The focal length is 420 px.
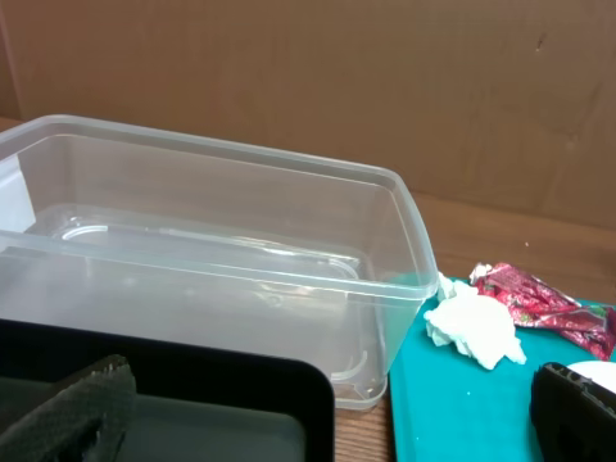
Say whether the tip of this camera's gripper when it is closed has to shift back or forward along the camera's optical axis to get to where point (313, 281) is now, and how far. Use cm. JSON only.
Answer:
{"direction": "forward", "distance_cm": 13.3}

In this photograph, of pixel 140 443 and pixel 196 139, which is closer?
pixel 140 443

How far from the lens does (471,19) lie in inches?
19.41

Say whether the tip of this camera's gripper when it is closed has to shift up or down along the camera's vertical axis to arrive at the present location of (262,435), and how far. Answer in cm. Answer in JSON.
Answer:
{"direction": "down", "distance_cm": 9.1}

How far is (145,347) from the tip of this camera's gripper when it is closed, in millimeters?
188

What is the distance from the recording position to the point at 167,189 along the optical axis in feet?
1.323

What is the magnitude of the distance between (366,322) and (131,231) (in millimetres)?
273

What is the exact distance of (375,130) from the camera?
1.892ft

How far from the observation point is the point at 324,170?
0.384 m

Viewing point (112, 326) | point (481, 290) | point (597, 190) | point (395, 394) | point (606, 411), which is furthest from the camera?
point (597, 190)

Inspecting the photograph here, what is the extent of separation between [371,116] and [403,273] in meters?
0.337

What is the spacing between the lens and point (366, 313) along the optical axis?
0.782 ft

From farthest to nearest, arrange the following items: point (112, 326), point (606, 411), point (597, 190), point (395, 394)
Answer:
1. point (597, 190)
2. point (112, 326)
3. point (395, 394)
4. point (606, 411)

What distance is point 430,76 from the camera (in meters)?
0.531

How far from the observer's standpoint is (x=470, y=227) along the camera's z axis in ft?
1.794

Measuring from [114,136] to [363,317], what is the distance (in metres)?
0.277

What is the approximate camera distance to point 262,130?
1.949 ft

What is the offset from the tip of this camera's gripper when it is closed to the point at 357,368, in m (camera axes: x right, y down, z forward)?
(0.027, 0.054, 0.169)

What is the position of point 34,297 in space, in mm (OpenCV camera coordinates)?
(-201, 49, 318)

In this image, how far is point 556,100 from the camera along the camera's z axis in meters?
0.531

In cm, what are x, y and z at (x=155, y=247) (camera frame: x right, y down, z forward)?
(-14.2, 1.5, 40.2)

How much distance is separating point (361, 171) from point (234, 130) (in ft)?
0.918

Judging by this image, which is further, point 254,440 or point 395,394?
point 395,394

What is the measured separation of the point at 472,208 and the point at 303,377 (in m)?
0.445

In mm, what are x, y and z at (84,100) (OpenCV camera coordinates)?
(-313, -183, 603)

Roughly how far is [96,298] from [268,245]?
0.159 metres
